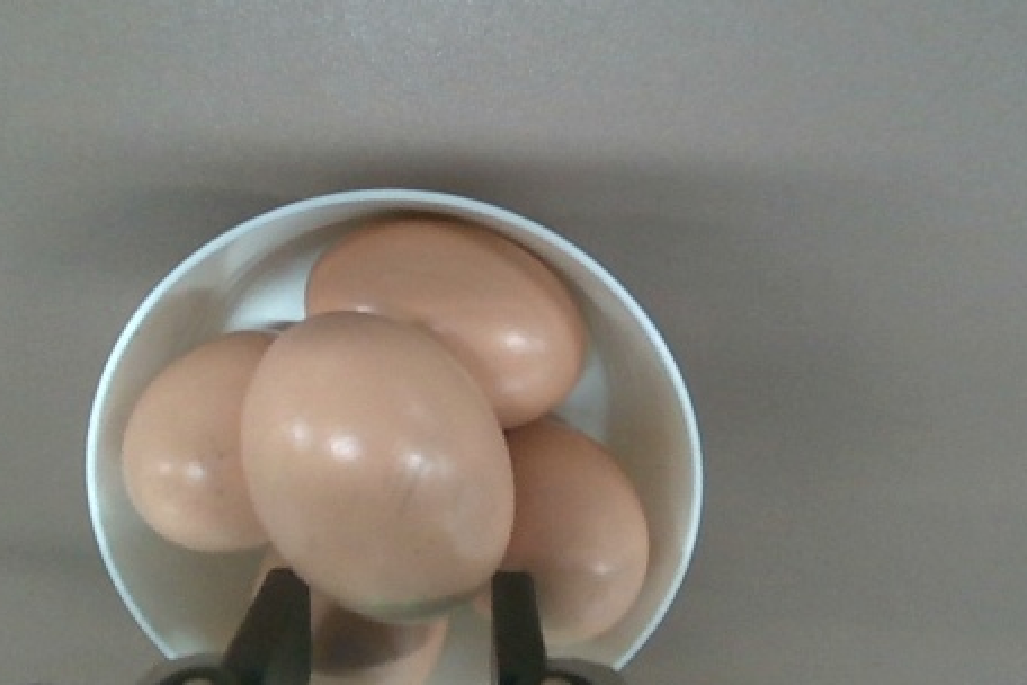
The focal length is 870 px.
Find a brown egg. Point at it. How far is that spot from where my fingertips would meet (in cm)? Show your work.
Where the fingertips would meet: at (405, 627), depth ≈ 16.4 cm
Brown egg: at (453, 278), depth ≈ 16.0 cm
Ahead = object depth − fingertip depth = 16.0 − 16.4 = -0.4 cm
Right of the fingertips ≈ 0.9 cm
Down from the fingertips ≈ -6.6 cm
Straight-line distance = √(ahead² + right² + down²) = √((-0.4)² + 0.9² + (-6.6)²) = 6.7 cm
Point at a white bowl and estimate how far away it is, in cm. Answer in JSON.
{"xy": [244, 282], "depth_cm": 18.1}
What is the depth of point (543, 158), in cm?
19.5
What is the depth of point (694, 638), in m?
0.23
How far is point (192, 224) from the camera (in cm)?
19.9
